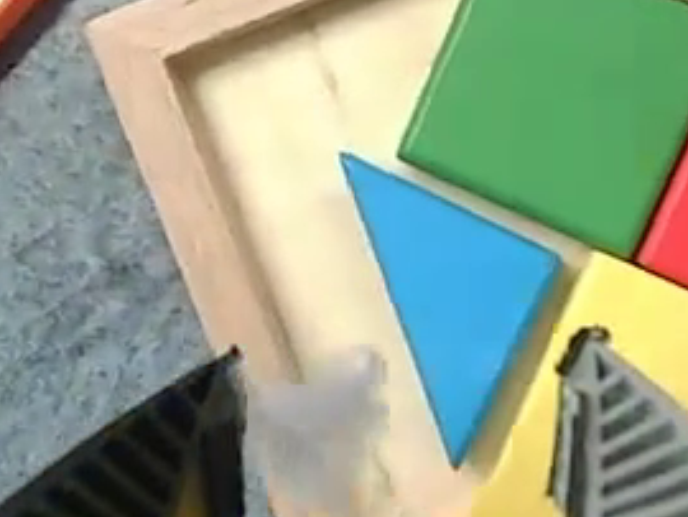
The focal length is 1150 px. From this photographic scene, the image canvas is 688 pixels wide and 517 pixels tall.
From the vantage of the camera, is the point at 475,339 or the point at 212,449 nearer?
the point at 212,449

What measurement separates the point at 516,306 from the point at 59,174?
0.074 metres

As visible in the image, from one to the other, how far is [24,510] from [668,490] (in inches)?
2.23

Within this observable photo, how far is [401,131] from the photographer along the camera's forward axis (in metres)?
0.169

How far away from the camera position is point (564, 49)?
157 mm

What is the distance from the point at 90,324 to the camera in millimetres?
181

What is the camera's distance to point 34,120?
17.9 cm

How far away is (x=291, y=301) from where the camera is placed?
0.568ft

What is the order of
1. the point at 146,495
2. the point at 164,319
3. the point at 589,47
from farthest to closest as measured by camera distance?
the point at 164,319 > the point at 589,47 > the point at 146,495

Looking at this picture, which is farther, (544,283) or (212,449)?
(544,283)

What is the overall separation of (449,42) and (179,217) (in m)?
0.046

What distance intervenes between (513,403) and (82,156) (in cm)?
7.6

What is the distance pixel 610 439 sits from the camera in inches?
4.37

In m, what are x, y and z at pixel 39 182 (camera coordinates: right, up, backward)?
(-0.048, 0.012, -0.180)

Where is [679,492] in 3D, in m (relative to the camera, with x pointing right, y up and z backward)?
(0.029, -0.020, -0.102)

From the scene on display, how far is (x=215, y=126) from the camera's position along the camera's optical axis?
0.564 feet

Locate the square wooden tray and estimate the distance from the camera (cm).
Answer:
(179,159), 16.7 cm

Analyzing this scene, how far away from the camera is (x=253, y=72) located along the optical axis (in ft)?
0.560
